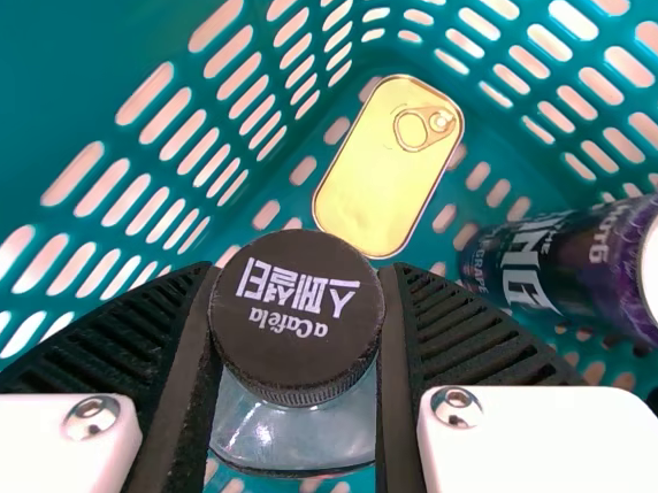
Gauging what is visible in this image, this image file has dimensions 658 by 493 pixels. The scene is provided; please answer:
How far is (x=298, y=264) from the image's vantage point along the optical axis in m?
0.108

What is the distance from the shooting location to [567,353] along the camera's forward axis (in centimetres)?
25.1

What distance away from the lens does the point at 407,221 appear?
0.243m

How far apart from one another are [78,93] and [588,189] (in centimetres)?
27.7

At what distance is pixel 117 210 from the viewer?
0.174m

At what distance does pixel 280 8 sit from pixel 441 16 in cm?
11.3

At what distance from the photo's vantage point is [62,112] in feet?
0.387

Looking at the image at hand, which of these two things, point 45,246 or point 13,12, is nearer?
point 13,12

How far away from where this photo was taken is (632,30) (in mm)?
190

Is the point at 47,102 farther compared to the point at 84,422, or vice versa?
the point at 47,102

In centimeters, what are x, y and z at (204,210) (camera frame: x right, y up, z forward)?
(-6.6, 1.9, 23.6)

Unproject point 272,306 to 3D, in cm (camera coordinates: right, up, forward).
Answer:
(-1.3, -1.4, 10.3)

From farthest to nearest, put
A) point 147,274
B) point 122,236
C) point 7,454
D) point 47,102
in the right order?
point 147,274
point 122,236
point 47,102
point 7,454

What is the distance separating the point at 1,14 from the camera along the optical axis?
0.087 m

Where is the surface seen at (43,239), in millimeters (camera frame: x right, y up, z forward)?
(-94, 2, 148)

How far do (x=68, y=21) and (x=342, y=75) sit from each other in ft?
0.635

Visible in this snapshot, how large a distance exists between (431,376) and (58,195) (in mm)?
124

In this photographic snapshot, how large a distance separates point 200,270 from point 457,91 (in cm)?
22.9

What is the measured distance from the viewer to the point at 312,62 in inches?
9.07

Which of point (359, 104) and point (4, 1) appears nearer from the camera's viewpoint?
point (4, 1)

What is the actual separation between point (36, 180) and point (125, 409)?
0.293ft

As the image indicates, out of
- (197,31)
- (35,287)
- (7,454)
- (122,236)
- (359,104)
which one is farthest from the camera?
(359,104)

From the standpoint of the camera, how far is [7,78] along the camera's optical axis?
9.7cm
